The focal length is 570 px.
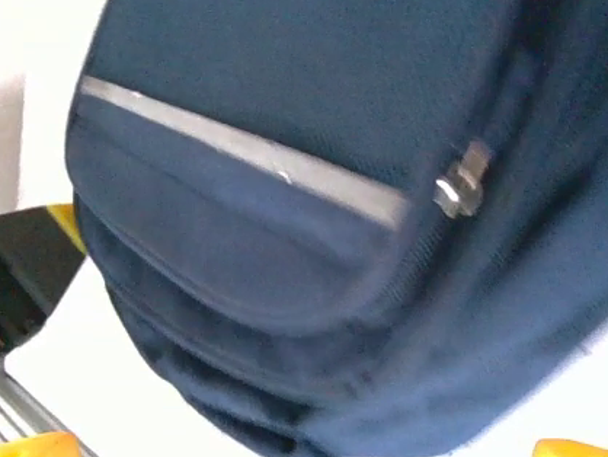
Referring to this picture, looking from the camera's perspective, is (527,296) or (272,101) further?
(272,101)

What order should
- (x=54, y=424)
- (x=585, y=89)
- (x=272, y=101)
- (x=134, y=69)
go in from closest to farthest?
(x=585, y=89) < (x=272, y=101) < (x=134, y=69) < (x=54, y=424)

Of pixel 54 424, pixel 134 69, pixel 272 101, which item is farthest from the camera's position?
pixel 54 424

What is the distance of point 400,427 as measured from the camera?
0.703 feet

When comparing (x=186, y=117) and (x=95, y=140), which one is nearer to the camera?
(x=186, y=117)

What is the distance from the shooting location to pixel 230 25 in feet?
0.753

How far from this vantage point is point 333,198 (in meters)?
0.181

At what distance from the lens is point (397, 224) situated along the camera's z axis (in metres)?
0.165

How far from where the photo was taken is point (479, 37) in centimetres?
15.6

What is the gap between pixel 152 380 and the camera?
1.471ft

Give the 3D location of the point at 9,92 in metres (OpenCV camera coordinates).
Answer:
(-0.351, -0.162, 0.682)

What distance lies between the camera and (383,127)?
0.566 feet

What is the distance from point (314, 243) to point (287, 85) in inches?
2.29

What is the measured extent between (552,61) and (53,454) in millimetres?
147

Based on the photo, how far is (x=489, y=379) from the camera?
7.73 inches

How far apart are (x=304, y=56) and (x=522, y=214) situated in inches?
3.58

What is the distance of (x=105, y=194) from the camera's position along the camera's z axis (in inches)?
10.89

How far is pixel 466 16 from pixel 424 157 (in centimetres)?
4.0

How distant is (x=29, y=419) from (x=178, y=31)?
1.716ft

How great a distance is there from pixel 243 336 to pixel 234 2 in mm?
132

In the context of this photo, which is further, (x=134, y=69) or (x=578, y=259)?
(x=134, y=69)

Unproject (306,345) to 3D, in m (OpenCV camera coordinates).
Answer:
(0.001, 0.039, 0.192)

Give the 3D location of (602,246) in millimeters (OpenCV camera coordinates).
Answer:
(87, 5, 165)
